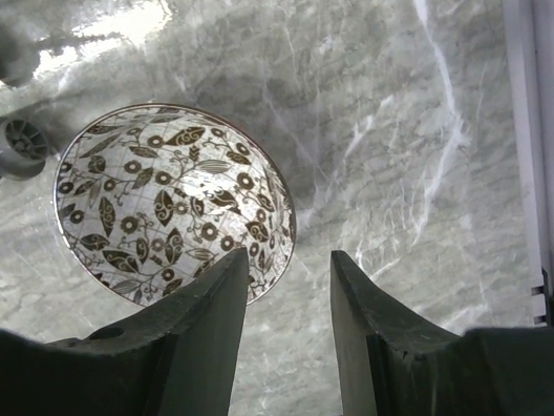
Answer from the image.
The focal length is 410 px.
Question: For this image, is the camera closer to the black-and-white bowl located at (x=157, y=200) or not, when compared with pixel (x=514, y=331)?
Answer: no

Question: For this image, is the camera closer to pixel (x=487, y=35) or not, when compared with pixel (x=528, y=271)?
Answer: yes

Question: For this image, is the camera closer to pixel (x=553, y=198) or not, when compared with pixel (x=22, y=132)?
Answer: no

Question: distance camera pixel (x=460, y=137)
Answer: Pixel (x=460, y=137) is at a depth of 230 mm.

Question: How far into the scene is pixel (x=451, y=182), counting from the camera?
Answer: Measured from the camera, pixel (x=451, y=182) is 243 mm away.

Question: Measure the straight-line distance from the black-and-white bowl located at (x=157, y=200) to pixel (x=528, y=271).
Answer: Straight-line distance, the black-and-white bowl located at (x=157, y=200) to pixel (x=528, y=271): 246 mm.

